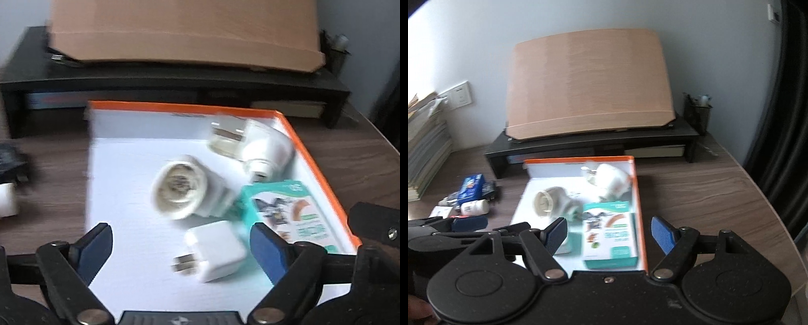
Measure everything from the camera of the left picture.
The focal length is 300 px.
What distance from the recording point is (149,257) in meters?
0.233

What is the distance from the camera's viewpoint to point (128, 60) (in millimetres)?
308

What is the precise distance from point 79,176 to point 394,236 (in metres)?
0.269

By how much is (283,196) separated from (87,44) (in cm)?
25.6

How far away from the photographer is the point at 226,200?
0.256 metres

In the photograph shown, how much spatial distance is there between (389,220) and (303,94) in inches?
12.99

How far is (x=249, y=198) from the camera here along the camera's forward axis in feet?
0.865

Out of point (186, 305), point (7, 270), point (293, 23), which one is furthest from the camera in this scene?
point (293, 23)

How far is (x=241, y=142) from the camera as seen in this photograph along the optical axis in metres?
0.319

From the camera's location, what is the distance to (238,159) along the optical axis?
0.335 m

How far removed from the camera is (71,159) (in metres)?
0.295

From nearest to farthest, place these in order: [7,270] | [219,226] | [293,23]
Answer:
[7,270], [219,226], [293,23]

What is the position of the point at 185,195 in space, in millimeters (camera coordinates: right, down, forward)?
(-12, 28, 253)

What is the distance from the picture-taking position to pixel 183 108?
12.87 inches

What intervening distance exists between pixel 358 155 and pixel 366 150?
0.110 ft

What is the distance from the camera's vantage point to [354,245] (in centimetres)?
23.0

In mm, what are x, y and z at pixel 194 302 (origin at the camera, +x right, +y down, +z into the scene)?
(-3, 107, 212)

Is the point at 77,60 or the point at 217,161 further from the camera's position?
the point at 217,161

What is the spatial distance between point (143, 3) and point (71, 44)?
0.330 feet

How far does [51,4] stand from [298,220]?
1.144 feet

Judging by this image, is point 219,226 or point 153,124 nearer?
point 219,226

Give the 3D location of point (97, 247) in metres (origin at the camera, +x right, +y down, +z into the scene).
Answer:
(-0.042, 0.036, 0.115)

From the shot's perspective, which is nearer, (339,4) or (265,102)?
(265,102)
